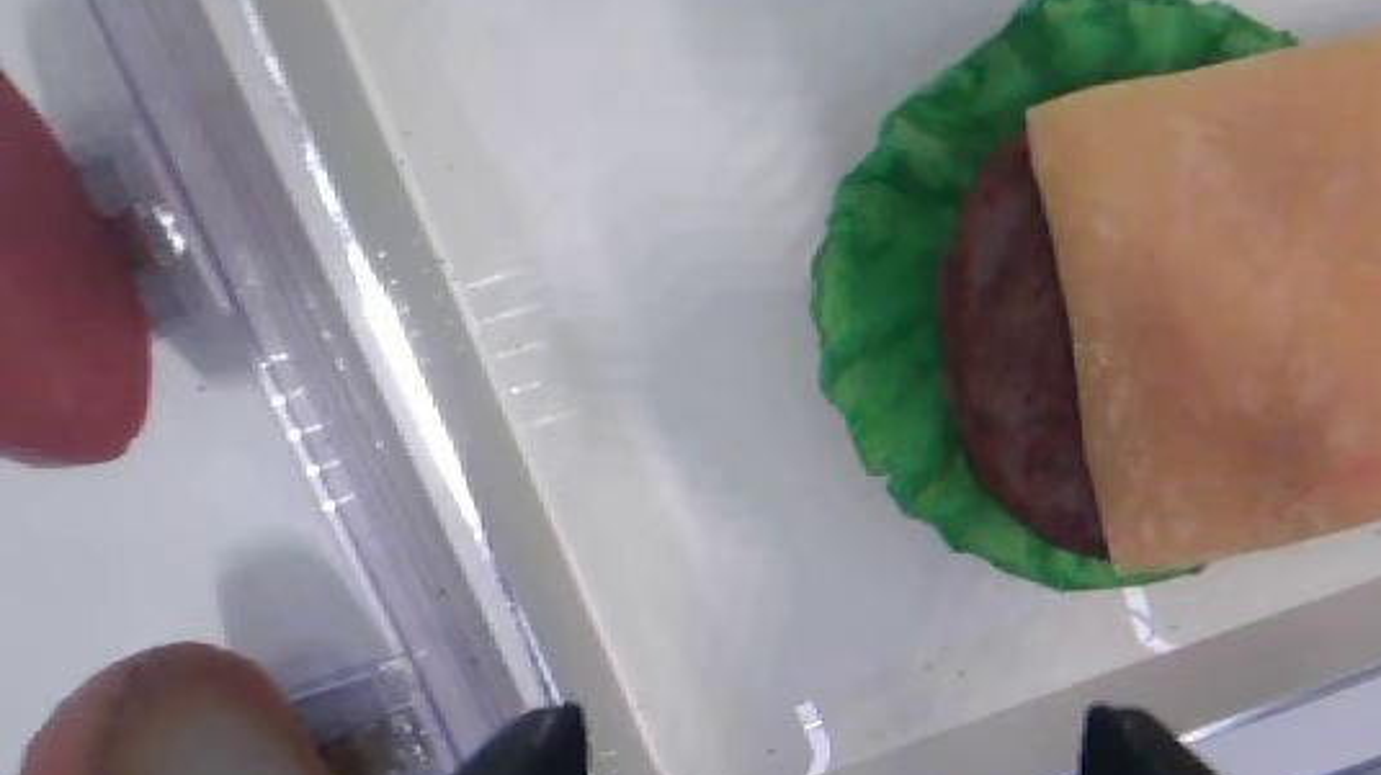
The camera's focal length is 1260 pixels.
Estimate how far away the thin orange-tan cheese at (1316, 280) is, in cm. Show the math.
True span ≈ 8.4 cm
Opposite edges: (1267, 54), (1369, 522)
Span in the image = √((1369 - 1267)² + (522 - 54)²) = 479 px
Depth = focal length · true span / span in the image = 1260 · 8.4 / 479 = 22.1 cm
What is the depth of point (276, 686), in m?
0.254
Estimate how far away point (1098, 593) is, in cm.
28.8
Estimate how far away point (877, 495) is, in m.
0.278
